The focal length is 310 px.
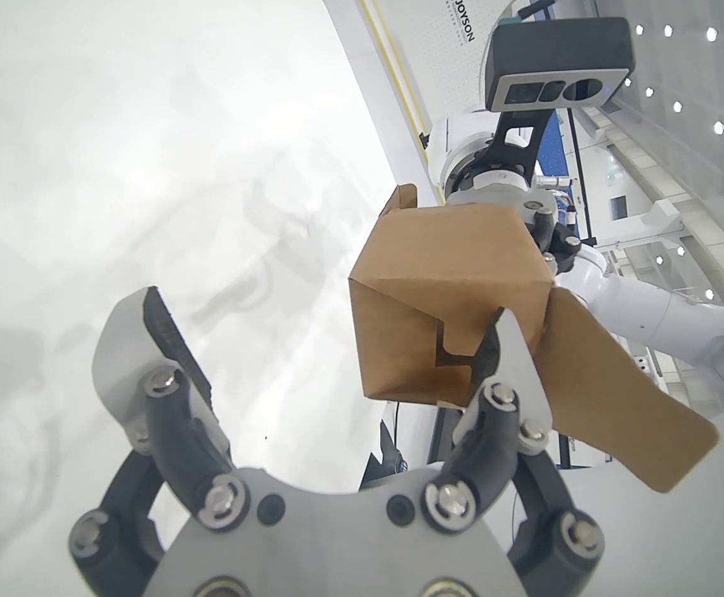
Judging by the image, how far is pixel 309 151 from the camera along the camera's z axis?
40.3 cm

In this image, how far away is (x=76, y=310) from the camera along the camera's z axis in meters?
0.171

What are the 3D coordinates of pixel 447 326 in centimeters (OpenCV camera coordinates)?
(3.6, 1.2, 13.3)

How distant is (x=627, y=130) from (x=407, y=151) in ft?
17.011

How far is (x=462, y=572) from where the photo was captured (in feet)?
0.161

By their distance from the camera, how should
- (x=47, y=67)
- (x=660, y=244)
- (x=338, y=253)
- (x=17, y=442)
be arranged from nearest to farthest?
(x=17, y=442), (x=47, y=67), (x=338, y=253), (x=660, y=244)

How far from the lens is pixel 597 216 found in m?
5.123

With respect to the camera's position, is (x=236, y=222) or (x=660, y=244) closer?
(x=236, y=222)

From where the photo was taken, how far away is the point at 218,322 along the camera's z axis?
258mm

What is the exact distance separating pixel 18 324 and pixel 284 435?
23.4 centimetres

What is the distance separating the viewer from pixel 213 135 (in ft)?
0.906

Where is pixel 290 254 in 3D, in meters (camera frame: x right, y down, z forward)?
(-0.083, -0.051, 0.349)

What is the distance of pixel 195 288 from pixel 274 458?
0.179 meters

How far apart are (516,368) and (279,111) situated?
395 mm

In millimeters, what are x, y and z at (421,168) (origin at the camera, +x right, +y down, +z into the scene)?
(539, -1179, 2775)

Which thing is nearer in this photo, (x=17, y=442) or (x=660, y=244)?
(x=17, y=442)

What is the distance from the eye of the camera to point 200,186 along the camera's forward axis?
25.8 cm

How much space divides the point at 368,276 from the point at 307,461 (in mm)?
278

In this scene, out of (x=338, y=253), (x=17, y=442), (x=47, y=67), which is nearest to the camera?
(x=17, y=442)

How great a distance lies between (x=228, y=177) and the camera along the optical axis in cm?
28.5

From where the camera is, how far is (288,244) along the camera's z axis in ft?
1.145

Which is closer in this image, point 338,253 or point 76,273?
point 76,273

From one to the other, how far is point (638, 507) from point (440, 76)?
3003mm
